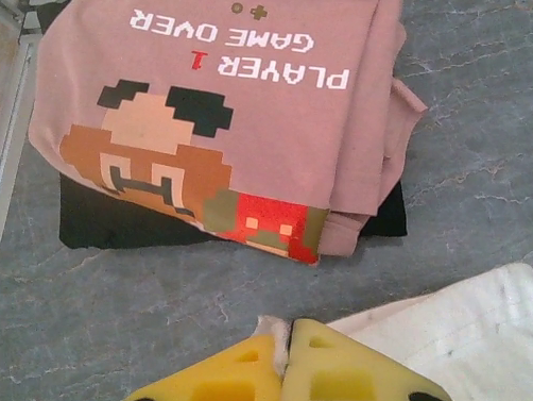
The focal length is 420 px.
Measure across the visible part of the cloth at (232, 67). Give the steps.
True size ≈ 24.7 cm
Opposite edges: (59, 16), (416, 122)
Apparent size = √((416 − 59)² + (122 − 16)²) = 372 px
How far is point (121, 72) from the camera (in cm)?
25.7
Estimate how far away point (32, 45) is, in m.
0.450
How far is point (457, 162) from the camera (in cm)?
30.6
